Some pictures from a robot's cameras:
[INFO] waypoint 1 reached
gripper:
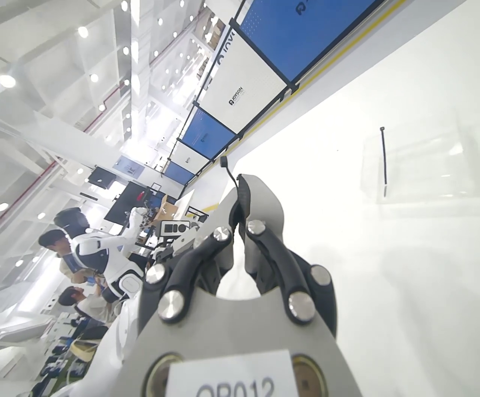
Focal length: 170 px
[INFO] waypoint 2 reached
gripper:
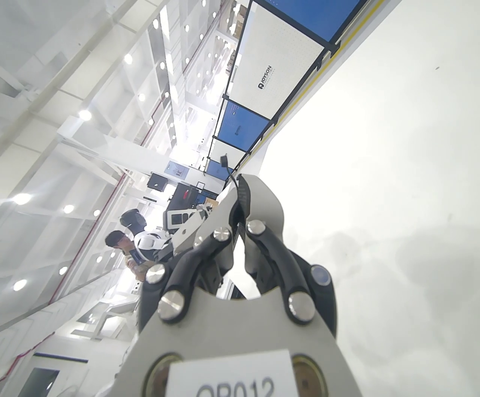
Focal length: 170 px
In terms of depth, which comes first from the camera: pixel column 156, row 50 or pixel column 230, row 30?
Pixel column 156, row 50.
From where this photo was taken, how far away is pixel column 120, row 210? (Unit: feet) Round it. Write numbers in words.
Sixteen feet.
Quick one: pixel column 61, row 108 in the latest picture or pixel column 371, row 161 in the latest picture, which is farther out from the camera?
Pixel column 61, row 108 in the latest picture.
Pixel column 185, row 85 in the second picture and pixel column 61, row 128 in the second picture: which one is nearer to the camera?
Pixel column 61, row 128 in the second picture.
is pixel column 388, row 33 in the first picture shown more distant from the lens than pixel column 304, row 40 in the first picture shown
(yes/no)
No.
